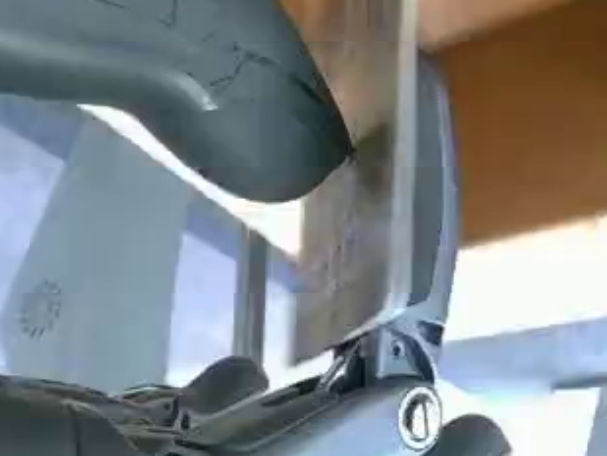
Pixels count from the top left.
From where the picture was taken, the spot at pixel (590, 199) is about 7.5 inches away.
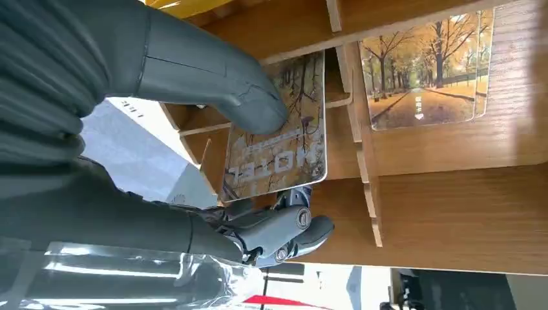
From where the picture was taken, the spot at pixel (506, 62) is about 5.4 inches away.
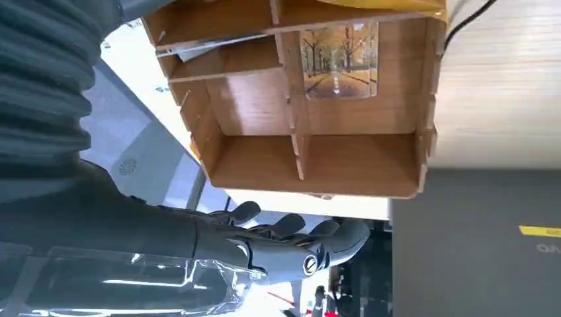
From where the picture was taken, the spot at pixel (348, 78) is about 9.1 inches away.
